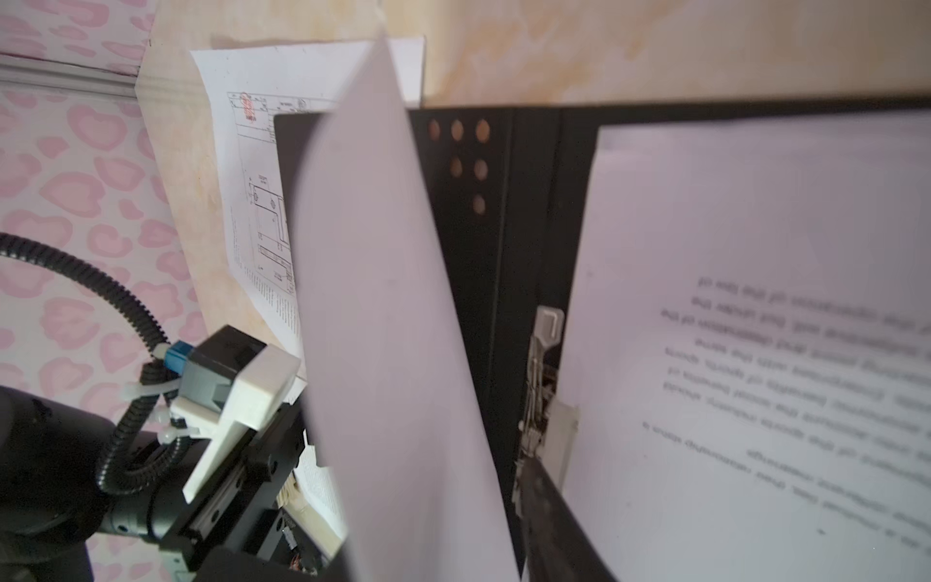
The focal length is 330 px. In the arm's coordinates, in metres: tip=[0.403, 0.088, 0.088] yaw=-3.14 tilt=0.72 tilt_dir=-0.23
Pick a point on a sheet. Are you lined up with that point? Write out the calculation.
Sheet: pixel (745, 374)
Where the gripper would land if lowered vertically: (561, 372)
Error right in the image ≈ 0.059 m
Error up in the image ≈ 0.022 m
Image right, in the arm's axes = (cos(yaw), sin(yaw)) = (cos(-3.14), sin(-3.14)) = (-1.000, -0.002)
Image up, in the arm's axes = (-sin(yaw), cos(yaw)) = (0.002, -1.000)
Move = error right × image right + error up × image up = 0.059 × (-1.000, -0.002) + 0.022 × (0.002, -1.000) = (-0.059, -0.022) m
Goal = tip + move = (0.403, 0.088) + (-0.059, -0.022) = (0.344, 0.066) m
Distance to move = √((-0.059)² + (-0.022)²) = 0.063 m
Lined up (within 0.02 m)? 0.063 ≥ 0.02, so no
